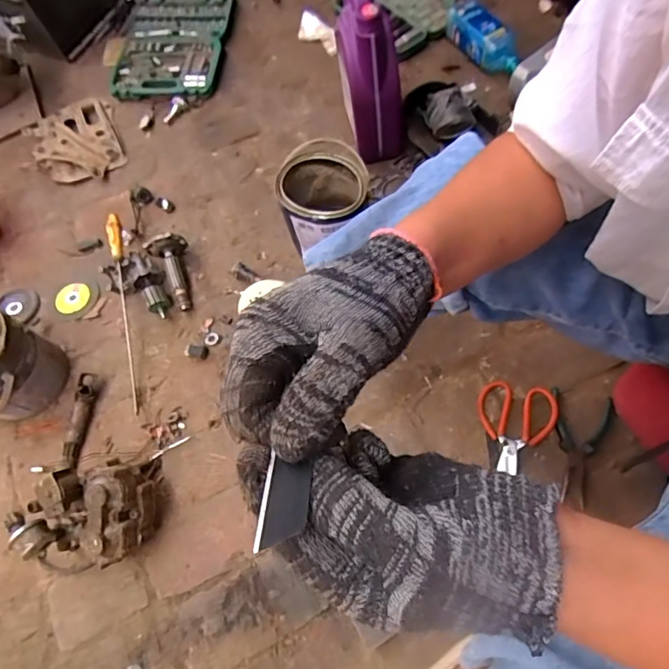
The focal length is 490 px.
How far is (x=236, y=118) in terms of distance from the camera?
1.163 meters

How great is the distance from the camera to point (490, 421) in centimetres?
78.6

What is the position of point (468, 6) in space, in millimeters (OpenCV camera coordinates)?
(313, -752, 1142)

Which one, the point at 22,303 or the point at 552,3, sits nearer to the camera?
the point at 22,303

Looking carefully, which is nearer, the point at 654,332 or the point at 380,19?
the point at 654,332

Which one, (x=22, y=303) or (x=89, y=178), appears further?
(x=89, y=178)

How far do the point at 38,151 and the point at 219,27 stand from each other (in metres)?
0.514

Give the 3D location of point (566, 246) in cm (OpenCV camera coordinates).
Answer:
(21.5, -8.0, 43.9)

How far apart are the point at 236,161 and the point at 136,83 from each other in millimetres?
317

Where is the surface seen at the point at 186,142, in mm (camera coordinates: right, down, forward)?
(-315, -416, 1131)

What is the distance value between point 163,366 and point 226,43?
0.835 meters

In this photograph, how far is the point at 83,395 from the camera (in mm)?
895

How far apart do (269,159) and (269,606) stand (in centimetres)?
86.2

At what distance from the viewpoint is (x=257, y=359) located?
8.53 inches

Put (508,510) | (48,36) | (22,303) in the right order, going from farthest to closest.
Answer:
(48,36) > (22,303) > (508,510)

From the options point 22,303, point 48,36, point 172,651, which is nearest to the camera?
point 172,651

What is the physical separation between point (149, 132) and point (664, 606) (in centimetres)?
124.0

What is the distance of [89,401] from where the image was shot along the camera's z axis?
0.893 metres

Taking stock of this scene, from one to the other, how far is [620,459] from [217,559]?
64.7cm

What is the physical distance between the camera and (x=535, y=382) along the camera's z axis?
2.633 feet

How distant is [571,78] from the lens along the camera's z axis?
0.283 meters

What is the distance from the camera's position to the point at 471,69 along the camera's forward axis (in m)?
1.121

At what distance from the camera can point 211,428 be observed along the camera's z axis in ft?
2.834
